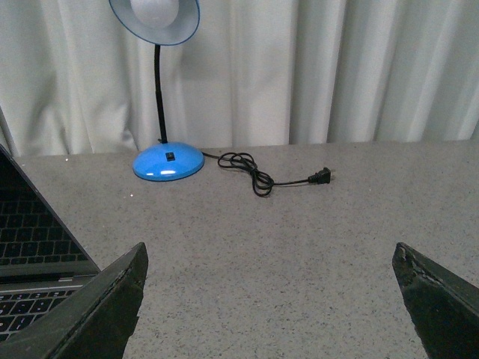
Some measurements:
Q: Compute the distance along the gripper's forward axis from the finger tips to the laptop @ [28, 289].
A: The laptop @ [28, 289] lies ahead of the gripper tips, along the gripper axis, by 15.4 cm.
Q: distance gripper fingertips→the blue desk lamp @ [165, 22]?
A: The separation between the fingertips and the blue desk lamp @ [165, 22] measures 39.4 cm.
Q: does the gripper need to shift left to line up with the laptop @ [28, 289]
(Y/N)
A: Y.
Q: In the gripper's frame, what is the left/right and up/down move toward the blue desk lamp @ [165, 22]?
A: In the tool frame, pointing the fingers straight at the blue desk lamp @ [165, 22] calls for a shift of 10.8 cm to the left and 5.7 cm up.
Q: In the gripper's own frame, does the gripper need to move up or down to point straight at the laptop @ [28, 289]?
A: In the end effector's frame, the vertical direction toward the laptop @ [28, 289] is down.
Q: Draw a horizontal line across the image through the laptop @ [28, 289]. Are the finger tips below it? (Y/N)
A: N.
